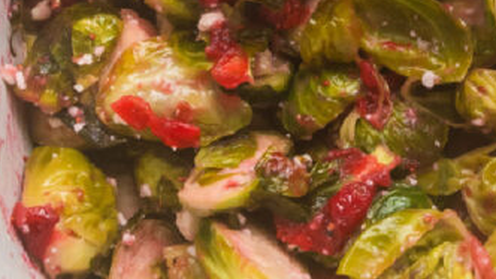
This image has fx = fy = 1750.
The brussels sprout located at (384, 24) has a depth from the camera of 465 mm.
